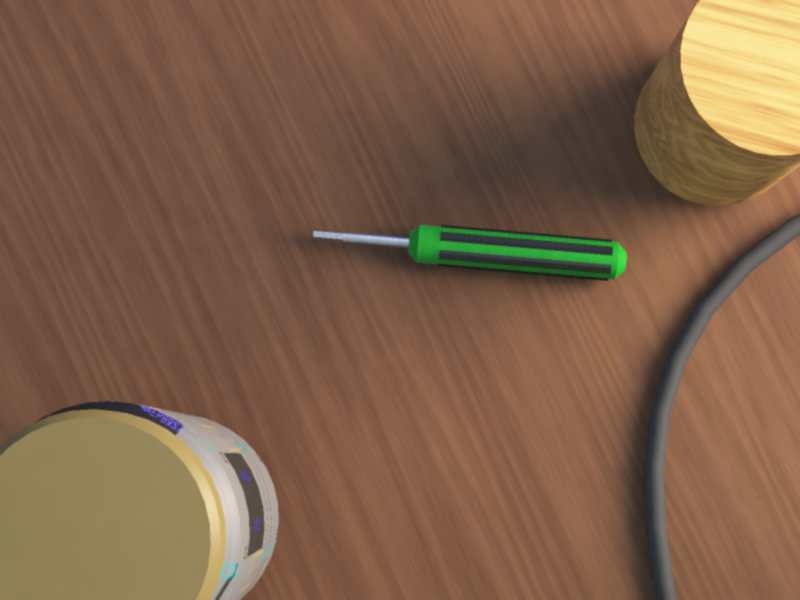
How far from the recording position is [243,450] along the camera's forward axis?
1.417 feet

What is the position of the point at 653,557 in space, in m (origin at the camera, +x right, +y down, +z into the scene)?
(0.081, 0.082, 0.461)

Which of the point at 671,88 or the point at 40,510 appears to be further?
the point at 671,88

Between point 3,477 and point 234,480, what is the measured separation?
0.059 metres

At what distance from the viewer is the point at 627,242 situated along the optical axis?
47.8cm

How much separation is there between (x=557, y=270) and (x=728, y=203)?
0.062 meters

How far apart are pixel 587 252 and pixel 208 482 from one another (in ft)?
0.573

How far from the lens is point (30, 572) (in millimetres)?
332

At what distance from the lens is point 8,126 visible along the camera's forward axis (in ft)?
1.582

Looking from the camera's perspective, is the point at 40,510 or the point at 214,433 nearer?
the point at 40,510

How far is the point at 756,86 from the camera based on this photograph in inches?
15.79

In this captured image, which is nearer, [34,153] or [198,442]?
[198,442]

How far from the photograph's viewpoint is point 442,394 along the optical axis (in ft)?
1.550

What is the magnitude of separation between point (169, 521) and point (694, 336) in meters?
0.205

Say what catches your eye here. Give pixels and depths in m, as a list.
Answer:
- screwdriver (500, 250): 0.465 m

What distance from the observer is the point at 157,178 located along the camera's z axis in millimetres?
480

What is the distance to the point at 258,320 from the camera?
475 millimetres

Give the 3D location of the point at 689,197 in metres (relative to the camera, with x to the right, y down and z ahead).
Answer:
(0.095, -0.034, 0.475)
